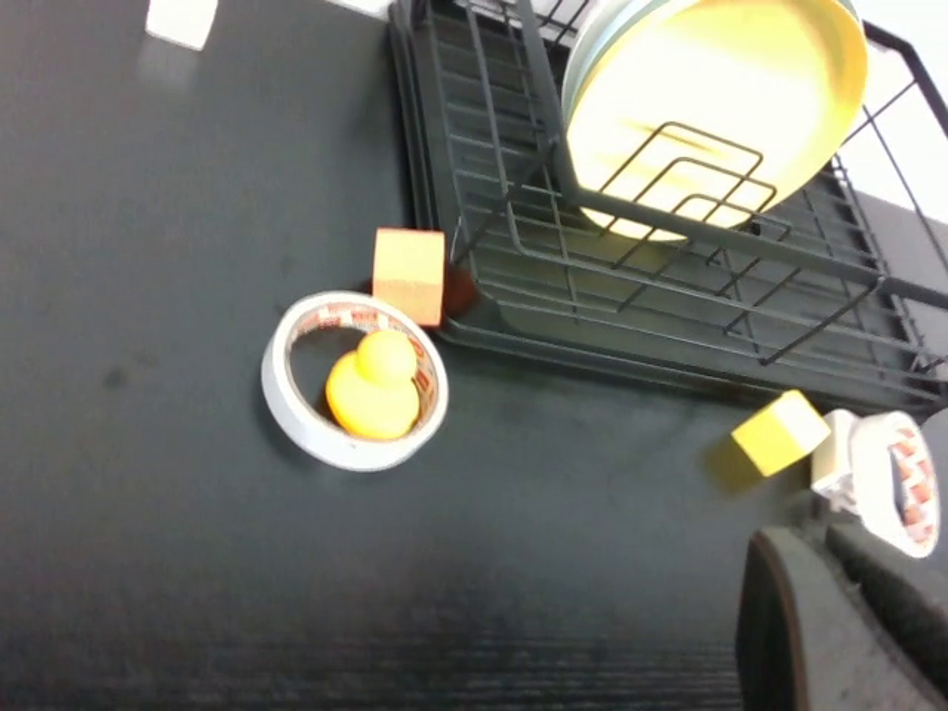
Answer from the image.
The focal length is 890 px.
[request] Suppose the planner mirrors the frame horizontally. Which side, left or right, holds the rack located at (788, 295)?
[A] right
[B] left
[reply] [B] left
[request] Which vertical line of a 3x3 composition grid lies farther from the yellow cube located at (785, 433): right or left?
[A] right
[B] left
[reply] [B] left
